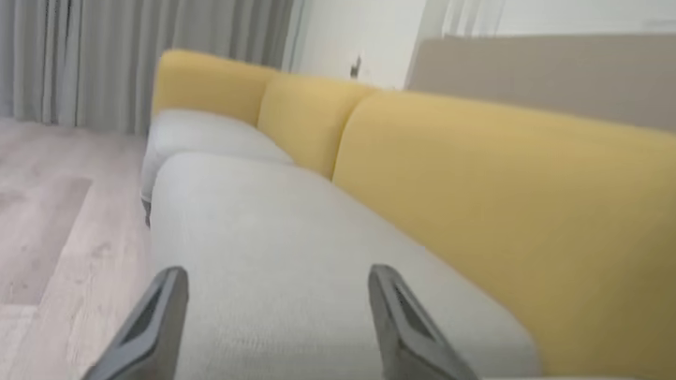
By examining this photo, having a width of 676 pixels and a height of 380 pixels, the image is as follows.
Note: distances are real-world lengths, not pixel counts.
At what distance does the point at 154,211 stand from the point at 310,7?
7.704 ft

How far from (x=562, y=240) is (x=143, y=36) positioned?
3198mm

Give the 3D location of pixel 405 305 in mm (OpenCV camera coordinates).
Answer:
(14, 23, 92)

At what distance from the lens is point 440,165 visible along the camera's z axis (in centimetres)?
114.5

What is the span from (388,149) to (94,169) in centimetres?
160.1

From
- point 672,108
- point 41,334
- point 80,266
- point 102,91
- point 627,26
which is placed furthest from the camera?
point 102,91

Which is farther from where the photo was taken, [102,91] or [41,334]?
[102,91]

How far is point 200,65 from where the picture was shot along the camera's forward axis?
8.566 ft

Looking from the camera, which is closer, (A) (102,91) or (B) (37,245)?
(B) (37,245)

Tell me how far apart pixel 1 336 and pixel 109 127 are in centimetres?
270.2

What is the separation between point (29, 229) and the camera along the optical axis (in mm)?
1373

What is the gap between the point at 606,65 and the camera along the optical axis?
1177 millimetres

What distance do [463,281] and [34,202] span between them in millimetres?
1568

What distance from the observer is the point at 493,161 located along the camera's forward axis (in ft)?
3.249

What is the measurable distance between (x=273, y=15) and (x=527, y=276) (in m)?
3.171

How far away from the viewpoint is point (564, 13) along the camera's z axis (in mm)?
1671

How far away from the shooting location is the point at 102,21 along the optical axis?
3086mm

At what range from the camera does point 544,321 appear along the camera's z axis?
0.791 m

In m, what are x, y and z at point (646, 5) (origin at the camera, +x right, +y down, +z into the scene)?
(0.846, -0.506, 1.416)

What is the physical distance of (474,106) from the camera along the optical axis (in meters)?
1.180

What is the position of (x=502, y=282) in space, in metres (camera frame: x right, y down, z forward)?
(0.304, 0.174, 0.884)

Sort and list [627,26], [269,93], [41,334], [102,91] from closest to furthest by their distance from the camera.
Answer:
[41,334]
[627,26]
[269,93]
[102,91]

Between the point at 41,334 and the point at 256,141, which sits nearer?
the point at 41,334
